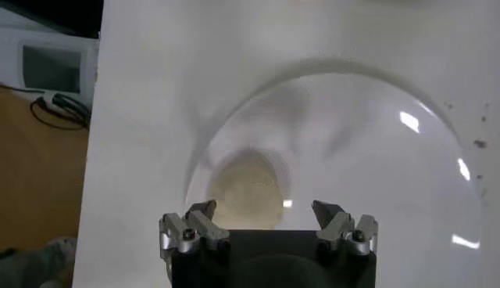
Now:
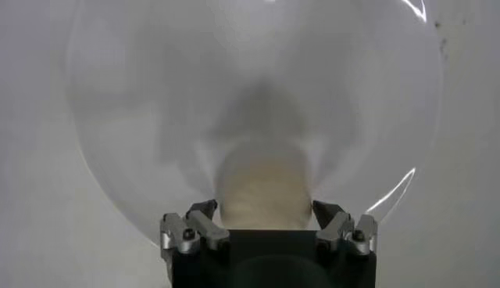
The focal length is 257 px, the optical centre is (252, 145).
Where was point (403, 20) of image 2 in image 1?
[450, 176]
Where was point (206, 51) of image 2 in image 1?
[287, 182]
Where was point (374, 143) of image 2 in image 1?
[415, 270]
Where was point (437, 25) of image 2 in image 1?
[479, 176]
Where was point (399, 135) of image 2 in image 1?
[439, 267]
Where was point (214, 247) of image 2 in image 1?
on the gripper
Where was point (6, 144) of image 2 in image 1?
[125, 232]
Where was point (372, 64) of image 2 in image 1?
[419, 205]
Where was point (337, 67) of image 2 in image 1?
[390, 204]
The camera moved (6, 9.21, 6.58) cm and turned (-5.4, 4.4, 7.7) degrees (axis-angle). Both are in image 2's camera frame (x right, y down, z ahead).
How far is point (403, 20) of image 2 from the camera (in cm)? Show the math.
In image 1: (450, 176)
Lens distortion: small
Corrected for the turn = (450, 176) rotated by (5.4, -4.4, -7.7) degrees = (421, 127)
Disparity in y = 127 - 20 = 107 px
Pixels from centre = 127 - 145 = -18 px
Depth = (focal length × move down - pixels from centre × move ahead) / disparity = (257 × 9.21 - (-18) × 6.58) / 107 = (2366.97 - (-118.44)) / 107 = 2485.41 / 107 = 23.2 cm
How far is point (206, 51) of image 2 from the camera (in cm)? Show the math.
In image 1: (287, 182)
Lens distortion: small
Corrected for the turn = (287, 182) rotated by (5.4, -4.4, -7.7) degrees = (270, 154)
Disparity in y = 154 - 51 = 103 px
Pixels from centre = 154 - 145 = 9 px
Depth = (focal length × move down - pixels from centre × move ahead) / disparity = (257 × 9.21 - 9 × 6.58) / 103 = (2366.97 - 59.22) / 103 = 2307.75 / 103 = 22.4 cm
